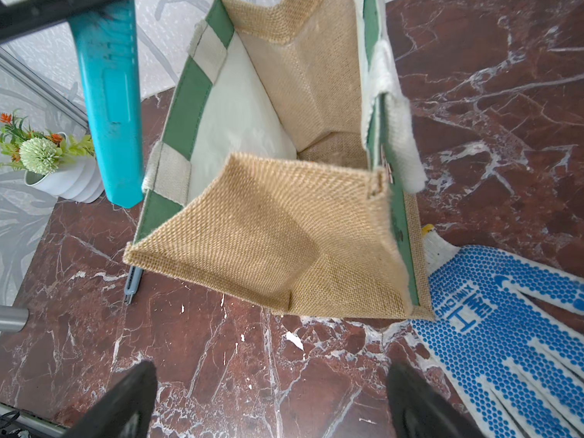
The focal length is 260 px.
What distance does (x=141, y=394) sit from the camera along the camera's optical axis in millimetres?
79

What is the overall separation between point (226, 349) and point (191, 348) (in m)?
0.059

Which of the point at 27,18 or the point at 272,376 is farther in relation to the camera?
the point at 272,376

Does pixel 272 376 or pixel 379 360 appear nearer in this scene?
pixel 379 360

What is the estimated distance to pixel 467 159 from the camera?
0.348 metres

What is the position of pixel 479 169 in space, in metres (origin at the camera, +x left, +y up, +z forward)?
(-0.225, 0.056, 0.338)

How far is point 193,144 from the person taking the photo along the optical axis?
0.720ft

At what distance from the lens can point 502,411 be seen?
24.4 centimetres

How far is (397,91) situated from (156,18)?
67.2 cm

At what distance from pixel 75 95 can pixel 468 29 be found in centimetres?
97.4

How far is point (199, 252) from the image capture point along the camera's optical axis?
0.588 feet

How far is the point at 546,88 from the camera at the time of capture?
351mm

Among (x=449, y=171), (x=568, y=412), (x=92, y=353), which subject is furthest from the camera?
(x=92, y=353)

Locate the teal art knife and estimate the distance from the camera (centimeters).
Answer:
(113, 112), 14.2 centimeters

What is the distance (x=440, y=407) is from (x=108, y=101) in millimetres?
192

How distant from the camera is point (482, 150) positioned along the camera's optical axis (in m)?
0.346

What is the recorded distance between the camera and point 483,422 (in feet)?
0.804

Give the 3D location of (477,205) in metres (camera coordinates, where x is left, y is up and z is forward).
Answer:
(-0.212, 0.014, 0.323)
